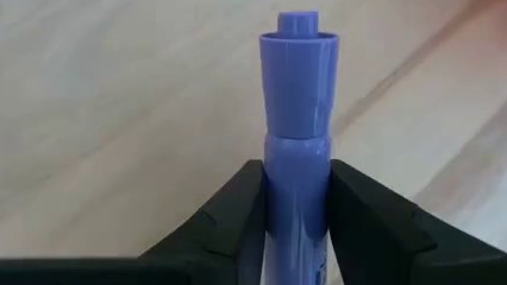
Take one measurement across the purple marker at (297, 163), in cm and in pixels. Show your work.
Physical size ≈ 1.6 cm
Endpoints: (263, 163), (330, 163)
Apparent size = 330 - 263 = 67 px
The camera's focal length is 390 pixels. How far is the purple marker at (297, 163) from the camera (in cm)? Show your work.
Distance from the camera = focal length · physical size / apparent size = 390 · 1.6 / 67 = 9.3 cm
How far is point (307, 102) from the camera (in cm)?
8.4
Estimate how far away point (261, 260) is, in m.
0.089
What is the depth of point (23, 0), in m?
0.116
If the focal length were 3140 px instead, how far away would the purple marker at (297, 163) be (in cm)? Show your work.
Distance from the camera = focal length · physical size / apparent size = 3140 · 1.6 / 67 = 75.0 cm
